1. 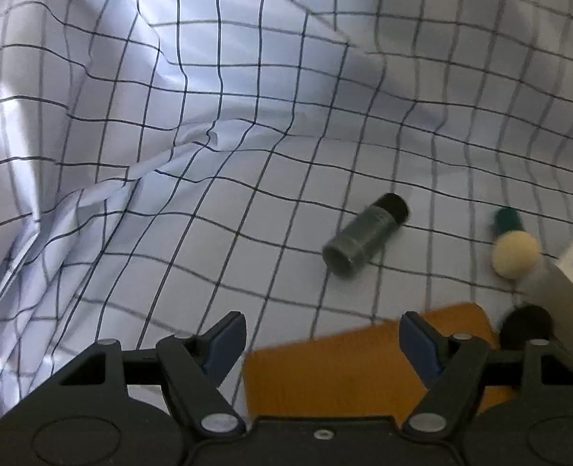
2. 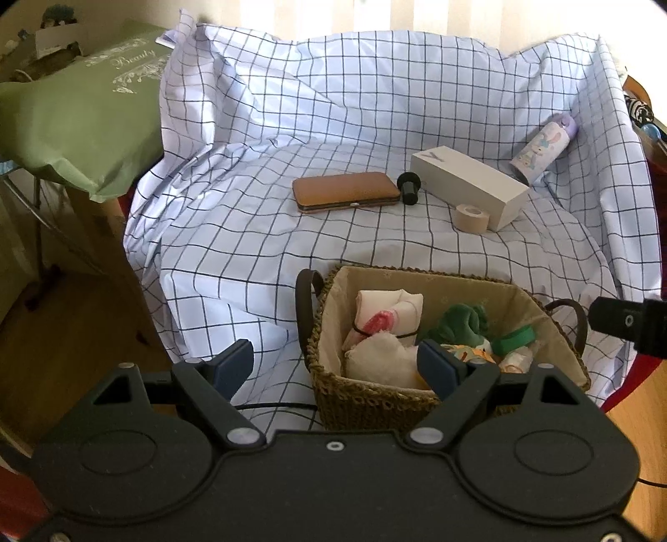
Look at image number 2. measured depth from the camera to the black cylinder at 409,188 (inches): 17.3
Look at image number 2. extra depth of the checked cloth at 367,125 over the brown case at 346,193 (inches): 6.8
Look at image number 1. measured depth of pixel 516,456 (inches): 1.6
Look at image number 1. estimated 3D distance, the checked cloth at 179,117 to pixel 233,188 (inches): 3.7
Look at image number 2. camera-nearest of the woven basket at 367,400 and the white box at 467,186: woven basket
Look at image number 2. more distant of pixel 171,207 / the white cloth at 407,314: pixel 171,207
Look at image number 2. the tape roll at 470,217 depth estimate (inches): 14.8
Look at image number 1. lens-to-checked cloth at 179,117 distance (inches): 11.8
